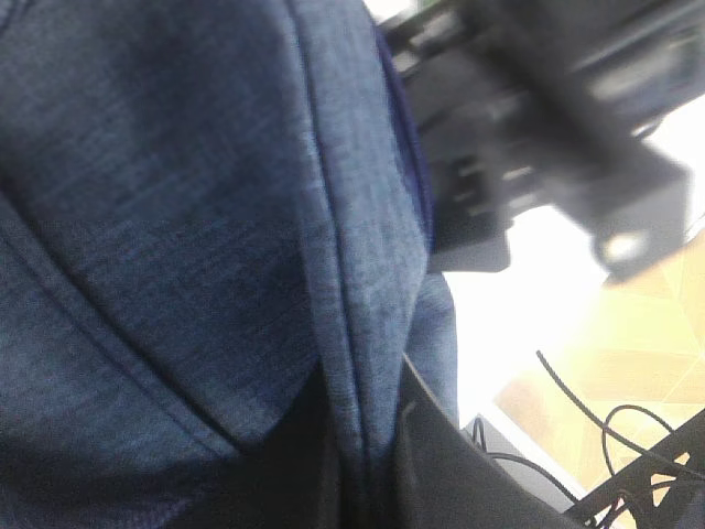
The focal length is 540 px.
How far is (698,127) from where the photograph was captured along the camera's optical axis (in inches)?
16.56

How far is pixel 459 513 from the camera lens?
0.212ft

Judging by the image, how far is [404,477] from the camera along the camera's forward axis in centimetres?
7.6

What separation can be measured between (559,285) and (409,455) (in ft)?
1.07

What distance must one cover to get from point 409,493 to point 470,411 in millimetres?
302

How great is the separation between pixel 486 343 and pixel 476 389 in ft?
0.10

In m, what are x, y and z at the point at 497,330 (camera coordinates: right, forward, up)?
(0.096, 0.359, -0.055)

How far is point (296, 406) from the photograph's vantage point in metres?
0.09

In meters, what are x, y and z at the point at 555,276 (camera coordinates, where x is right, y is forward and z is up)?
(0.140, 0.376, -0.020)

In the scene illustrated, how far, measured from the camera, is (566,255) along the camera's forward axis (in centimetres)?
37.8

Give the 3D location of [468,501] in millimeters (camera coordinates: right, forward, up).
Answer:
(14, 67, -31)

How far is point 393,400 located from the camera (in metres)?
0.09

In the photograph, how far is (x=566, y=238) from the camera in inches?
14.85

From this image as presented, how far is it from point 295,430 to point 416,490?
2.2 centimetres

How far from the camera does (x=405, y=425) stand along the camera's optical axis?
0.09 meters

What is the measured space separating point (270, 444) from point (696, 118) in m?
0.45

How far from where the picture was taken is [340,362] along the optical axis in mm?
86
